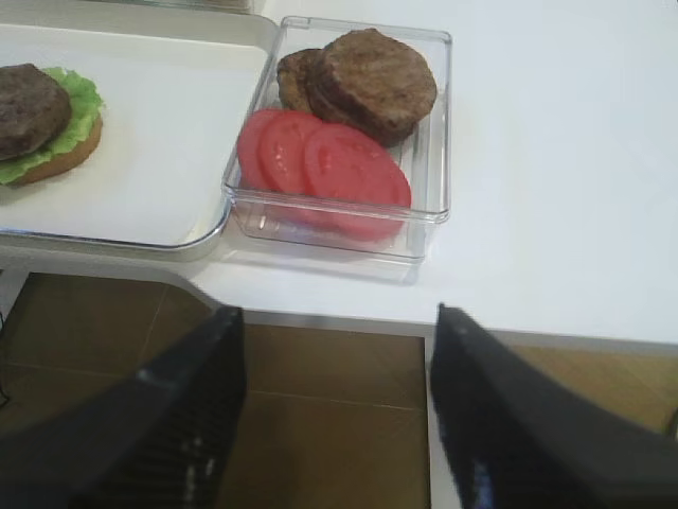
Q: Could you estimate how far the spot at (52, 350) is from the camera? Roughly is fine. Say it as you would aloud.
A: one hundred sixteen centimetres
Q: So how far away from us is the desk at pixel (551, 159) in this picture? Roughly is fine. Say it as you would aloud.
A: thirty-nine centimetres
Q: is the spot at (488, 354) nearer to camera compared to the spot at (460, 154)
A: yes
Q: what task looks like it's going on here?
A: assembling a burger
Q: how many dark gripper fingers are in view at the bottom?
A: two fingers
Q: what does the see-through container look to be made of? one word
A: plastic
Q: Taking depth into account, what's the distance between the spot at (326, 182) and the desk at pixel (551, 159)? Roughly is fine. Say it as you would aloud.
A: nineteen centimetres
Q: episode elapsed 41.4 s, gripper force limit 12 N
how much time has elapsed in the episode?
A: The episode has been running for 41.4 s.
